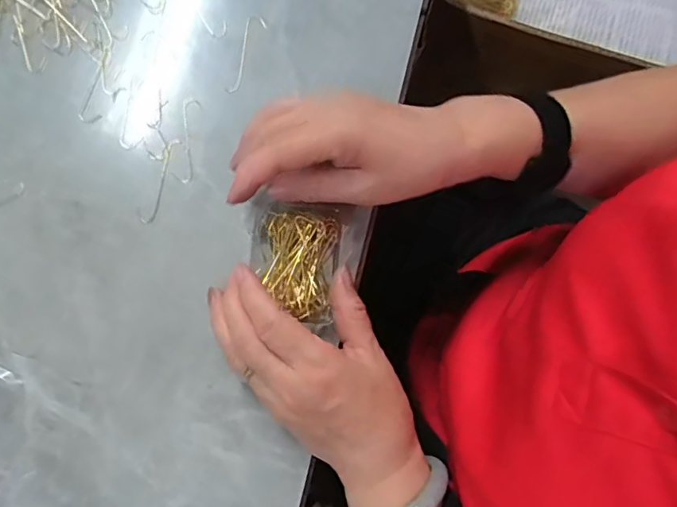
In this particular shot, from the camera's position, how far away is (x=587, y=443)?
0.233 m

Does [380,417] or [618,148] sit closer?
[380,417]

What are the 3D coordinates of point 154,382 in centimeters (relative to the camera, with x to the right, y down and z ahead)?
(-11.9, 8.4, 33.0)

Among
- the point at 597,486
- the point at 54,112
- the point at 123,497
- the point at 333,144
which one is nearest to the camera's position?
the point at 597,486

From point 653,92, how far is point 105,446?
16.23 inches

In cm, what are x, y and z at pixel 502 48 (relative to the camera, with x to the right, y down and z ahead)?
(15.7, -19.8, 51.6)

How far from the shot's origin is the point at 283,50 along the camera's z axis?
15.28 inches

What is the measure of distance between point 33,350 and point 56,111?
170mm

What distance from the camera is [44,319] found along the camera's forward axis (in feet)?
1.103

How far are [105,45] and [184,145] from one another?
10.3 cm

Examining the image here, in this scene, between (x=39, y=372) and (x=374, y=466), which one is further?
(x=39, y=372)

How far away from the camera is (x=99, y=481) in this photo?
31.8 centimetres

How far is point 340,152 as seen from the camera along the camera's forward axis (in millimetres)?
286

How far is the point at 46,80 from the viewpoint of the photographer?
1.214 feet

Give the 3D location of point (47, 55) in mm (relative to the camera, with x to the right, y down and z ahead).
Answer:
(-217, -147, 374)

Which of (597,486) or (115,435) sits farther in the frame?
(115,435)

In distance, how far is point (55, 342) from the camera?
13.14 inches

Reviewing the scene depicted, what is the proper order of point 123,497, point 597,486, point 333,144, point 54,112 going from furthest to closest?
1. point 54,112
2. point 123,497
3. point 333,144
4. point 597,486

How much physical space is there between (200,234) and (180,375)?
94 millimetres

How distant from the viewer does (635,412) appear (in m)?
0.224

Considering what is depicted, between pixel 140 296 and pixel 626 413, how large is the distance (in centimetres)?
28.0

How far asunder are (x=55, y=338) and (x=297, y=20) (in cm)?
28.6

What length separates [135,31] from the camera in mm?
387
